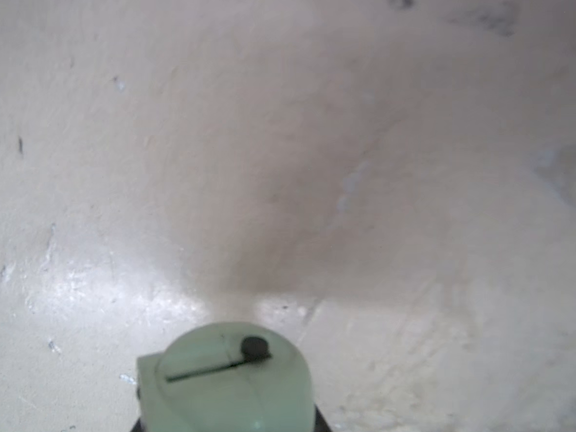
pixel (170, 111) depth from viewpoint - 11.4 centimetres
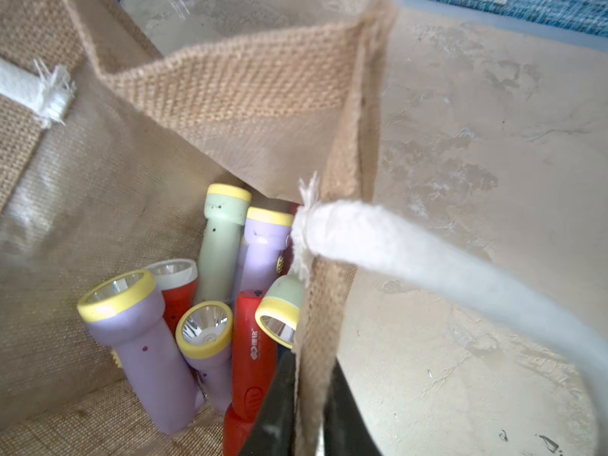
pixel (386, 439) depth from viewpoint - 25.6 centimetres
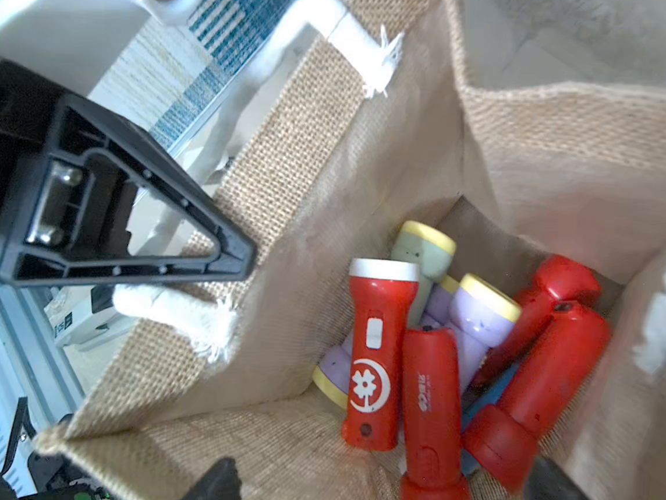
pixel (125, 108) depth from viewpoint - 53.1 centimetres
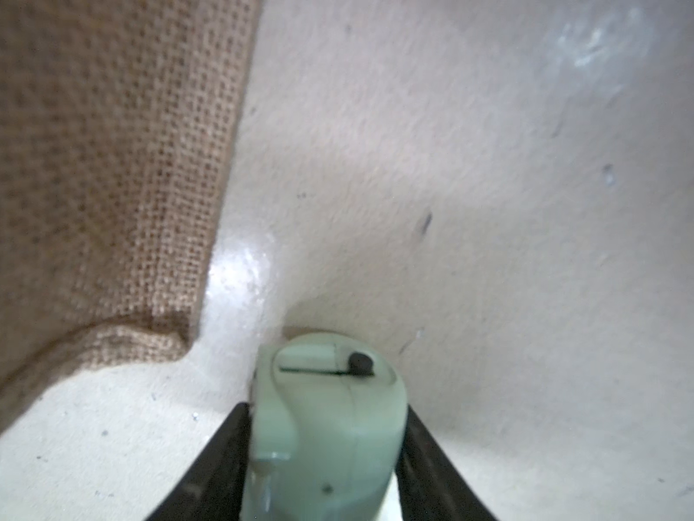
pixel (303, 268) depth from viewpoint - 8.0 centimetres
